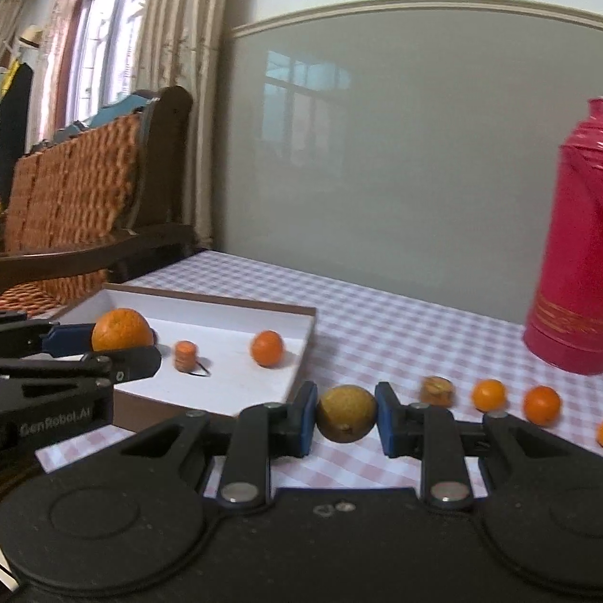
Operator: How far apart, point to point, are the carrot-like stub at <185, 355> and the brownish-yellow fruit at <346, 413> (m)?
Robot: 0.278 m
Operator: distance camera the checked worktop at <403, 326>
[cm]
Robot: 50.0 cm
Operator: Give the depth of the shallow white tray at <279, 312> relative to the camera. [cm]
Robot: 42.4 cm
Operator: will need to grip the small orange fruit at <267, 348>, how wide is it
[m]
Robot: 0.038 m
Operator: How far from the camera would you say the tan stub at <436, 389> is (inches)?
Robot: 12.9 in
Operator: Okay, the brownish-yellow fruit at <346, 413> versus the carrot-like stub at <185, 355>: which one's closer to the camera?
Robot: the brownish-yellow fruit
